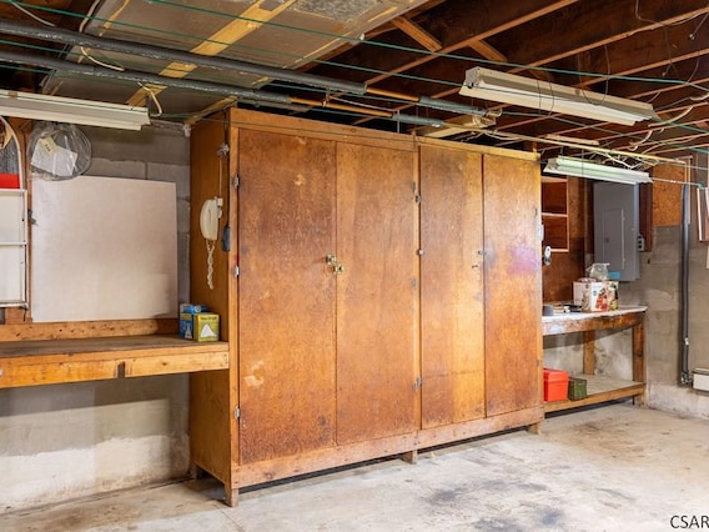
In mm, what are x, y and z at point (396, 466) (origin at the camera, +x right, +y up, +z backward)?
(278, -1333, -3988)

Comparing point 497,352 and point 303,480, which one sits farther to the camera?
point 497,352

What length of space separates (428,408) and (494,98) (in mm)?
2165

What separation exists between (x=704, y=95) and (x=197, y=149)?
9.82 ft

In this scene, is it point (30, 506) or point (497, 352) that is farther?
point (497, 352)

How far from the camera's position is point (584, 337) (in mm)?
6182

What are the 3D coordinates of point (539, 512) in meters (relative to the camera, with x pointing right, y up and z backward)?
(1.00, -1.33, -3.23)

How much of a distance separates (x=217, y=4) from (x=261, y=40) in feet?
1.20

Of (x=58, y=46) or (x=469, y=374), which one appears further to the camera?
(x=469, y=374)

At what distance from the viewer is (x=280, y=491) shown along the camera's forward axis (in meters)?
3.55

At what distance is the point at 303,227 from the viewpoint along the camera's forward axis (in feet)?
11.7

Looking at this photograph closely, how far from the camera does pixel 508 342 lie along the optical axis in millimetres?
4568

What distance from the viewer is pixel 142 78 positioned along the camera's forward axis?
8.84 ft

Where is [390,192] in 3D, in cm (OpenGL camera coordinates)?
(23, 48, -393)

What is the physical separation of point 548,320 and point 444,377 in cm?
129

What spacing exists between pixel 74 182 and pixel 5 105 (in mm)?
755

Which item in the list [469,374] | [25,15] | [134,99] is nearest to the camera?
[25,15]

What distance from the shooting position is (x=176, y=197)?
3.76 m

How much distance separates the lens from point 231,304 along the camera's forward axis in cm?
331

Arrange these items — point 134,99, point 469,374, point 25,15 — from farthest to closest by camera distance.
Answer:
point 469,374, point 134,99, point 25,15

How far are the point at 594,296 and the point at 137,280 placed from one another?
3952mm

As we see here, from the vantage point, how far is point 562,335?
240 inches

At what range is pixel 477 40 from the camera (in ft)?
9.23
